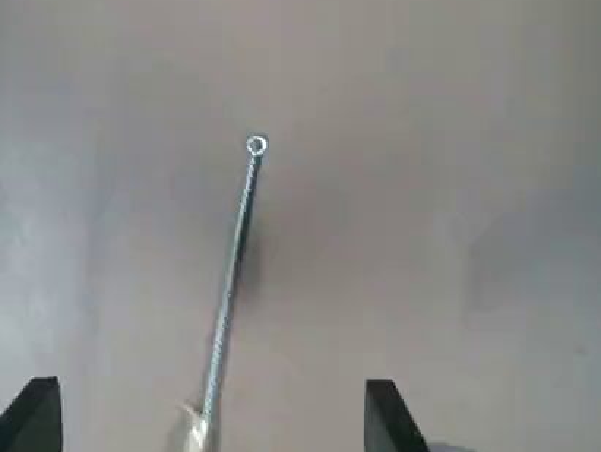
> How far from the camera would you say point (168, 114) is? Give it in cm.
Somewhere near 19.0 cm.
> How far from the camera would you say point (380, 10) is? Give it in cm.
Somewhere near 18.3 cm.
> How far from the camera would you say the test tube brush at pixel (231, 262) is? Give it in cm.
Somewhere near 19.9 cm.
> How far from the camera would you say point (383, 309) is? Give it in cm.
Somewhere near 20.1 cm.
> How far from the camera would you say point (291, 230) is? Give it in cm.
Somewhere near 19.7 cm.
